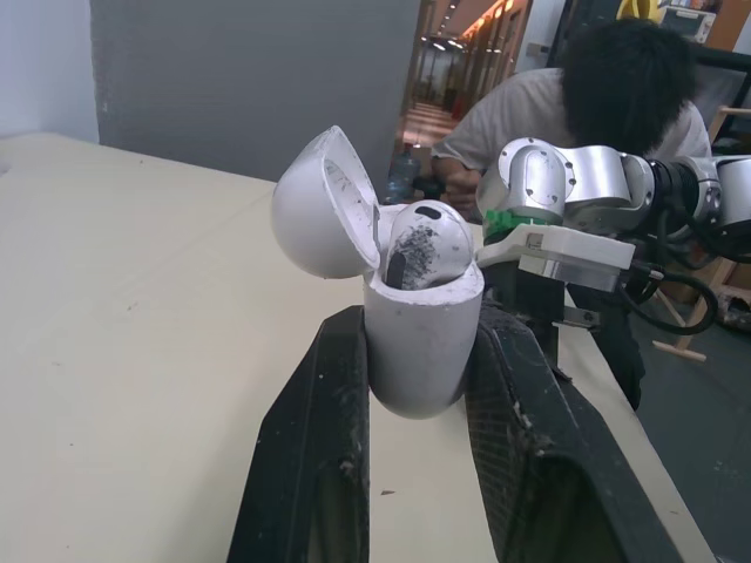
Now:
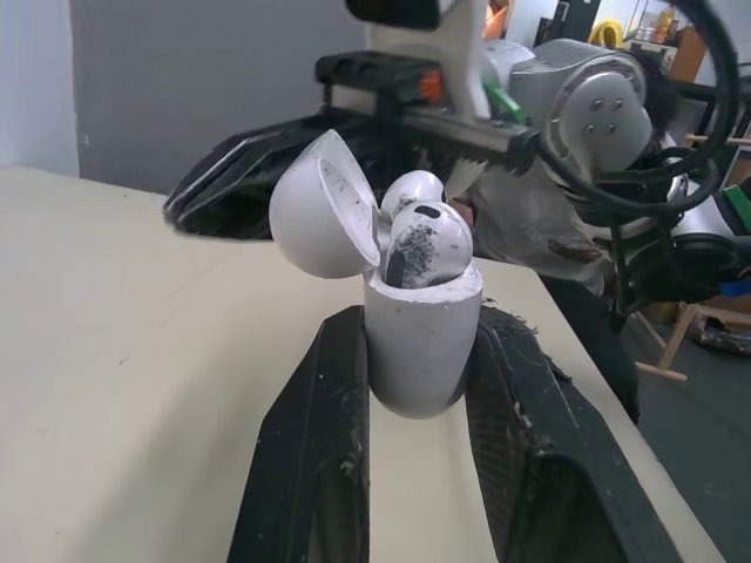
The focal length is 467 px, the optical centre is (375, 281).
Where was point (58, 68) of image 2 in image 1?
[76, 35]
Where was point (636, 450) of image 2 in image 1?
[618, 406]
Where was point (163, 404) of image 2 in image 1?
[164, 345]
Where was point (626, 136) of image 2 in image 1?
moved
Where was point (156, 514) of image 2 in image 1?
[152, 436]
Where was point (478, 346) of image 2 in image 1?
on the gripper
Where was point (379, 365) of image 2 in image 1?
on the gripper
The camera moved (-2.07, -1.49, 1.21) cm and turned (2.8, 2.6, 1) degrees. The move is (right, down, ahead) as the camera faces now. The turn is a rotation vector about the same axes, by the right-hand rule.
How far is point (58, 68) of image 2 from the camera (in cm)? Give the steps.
Match in image 1: (76, 35)
Lens distortion: small
Without the rotation = (76, 35) rotated by (-2.8, -2.6, -1) degrees = (49, 62)
Parallax in x = 49 − 58 = -9 px, too small to triangulate
Depth ≈ 71.1 cm
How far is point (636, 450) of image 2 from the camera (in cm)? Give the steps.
Match in image 1: (618, 406)
Lens distortion: small
Without the rotation = (618, 406) rotated by (-2.8, -2.6, -1) degrees = (597, 424)
Parallax in x = 597 − 636 = -39 px
Pixels from centre = 597 − 375 = 222 px
Depth = (focal length × move right − pixels from centre × move ahead) / parallax = (467 × (-2.07) − 222 × 1.21) / (-39) = (-966.69 − 268.62) / (-39) = -1235.31 / (-39) = 31.7 cm
